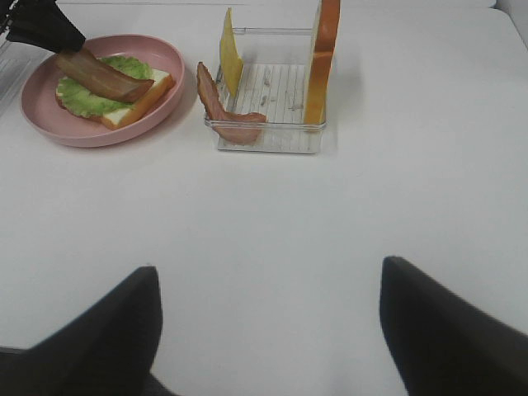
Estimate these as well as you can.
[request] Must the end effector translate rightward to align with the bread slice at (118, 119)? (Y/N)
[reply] N
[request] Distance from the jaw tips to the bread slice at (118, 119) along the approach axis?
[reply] 385 millimetres
